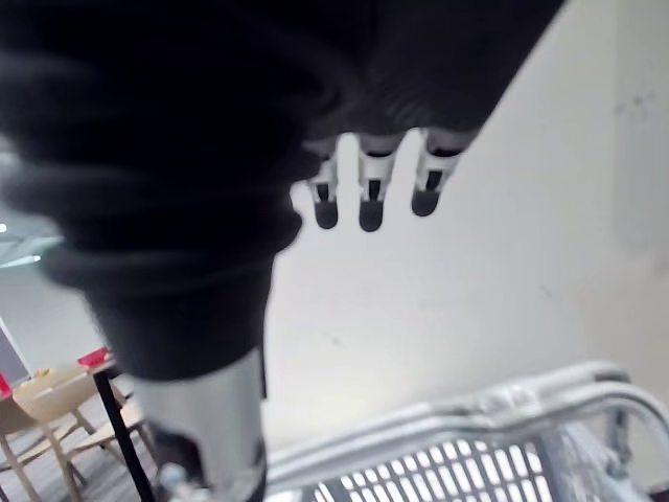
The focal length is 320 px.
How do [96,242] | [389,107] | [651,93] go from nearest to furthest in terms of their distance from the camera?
[96,242]
[389,107]
[651,93]

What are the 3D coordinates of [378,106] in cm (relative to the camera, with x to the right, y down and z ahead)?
(1.2, -3.7, 7.3)

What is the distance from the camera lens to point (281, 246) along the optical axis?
0.216 feet

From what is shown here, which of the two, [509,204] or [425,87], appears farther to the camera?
[509,204]

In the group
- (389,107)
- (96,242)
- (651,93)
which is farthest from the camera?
(651,93)

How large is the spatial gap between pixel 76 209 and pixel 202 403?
4.4 cm

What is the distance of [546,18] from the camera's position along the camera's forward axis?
6.1 cm

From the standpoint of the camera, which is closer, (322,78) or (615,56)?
(322,78)

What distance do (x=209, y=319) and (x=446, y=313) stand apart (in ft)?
1.724

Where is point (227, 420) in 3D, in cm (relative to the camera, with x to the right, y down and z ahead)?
(-2.2, 3.5, 7.1)

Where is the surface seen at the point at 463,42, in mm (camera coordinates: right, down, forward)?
(27, -43, 62)

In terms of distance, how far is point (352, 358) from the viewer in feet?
1.909

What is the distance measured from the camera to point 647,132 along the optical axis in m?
0.421

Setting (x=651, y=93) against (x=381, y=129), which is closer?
(x=381, y=129)

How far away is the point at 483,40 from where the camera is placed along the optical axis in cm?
6.2

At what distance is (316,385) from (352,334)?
0.434 ft

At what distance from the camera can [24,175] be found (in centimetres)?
4.9

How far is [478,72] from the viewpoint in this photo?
6.9cm

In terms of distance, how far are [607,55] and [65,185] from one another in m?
0.609

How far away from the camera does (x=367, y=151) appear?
14.9 cm

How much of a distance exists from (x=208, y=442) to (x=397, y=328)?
1.679 feet

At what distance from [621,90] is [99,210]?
0.611 meters

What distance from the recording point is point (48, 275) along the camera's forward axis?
0.184ft
